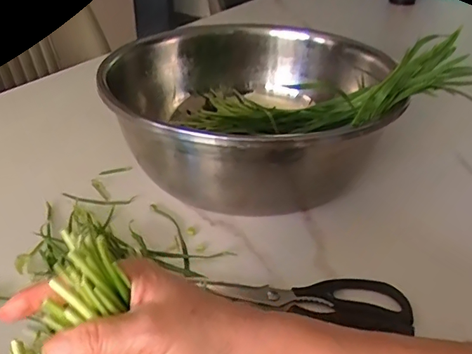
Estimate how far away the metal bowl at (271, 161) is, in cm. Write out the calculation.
Endpoints: (101, 98), (409, 100)
Real span ~ 39.3 cm
Apparent span = sqrt((409 - 101)**2 + (100 - 98)**2) = 308 px
Focal length ~ 470 px
Distance = focal length * real span / apparent span = 470 * 39.3 / 308 = 60.0 cm
